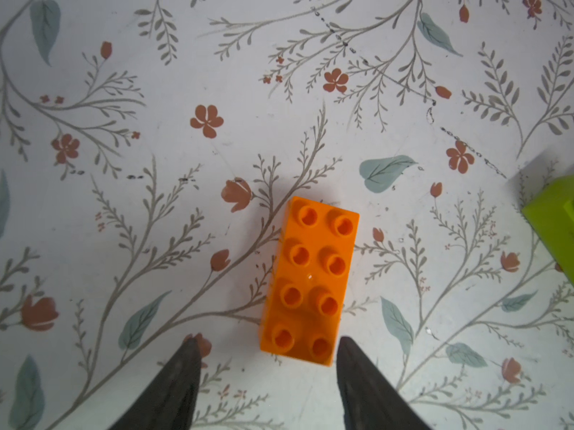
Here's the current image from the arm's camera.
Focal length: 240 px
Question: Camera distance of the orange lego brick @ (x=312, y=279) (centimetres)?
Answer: 10.3 centimetres

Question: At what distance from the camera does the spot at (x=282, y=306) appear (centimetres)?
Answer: 9.9 centimetres

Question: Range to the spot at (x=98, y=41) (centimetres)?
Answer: 11.6 centimetres

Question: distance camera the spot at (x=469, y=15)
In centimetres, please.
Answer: 14.4 centimetres

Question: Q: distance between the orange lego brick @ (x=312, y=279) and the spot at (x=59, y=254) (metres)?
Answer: 0.118 metres

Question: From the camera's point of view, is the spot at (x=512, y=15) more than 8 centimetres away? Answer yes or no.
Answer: yes

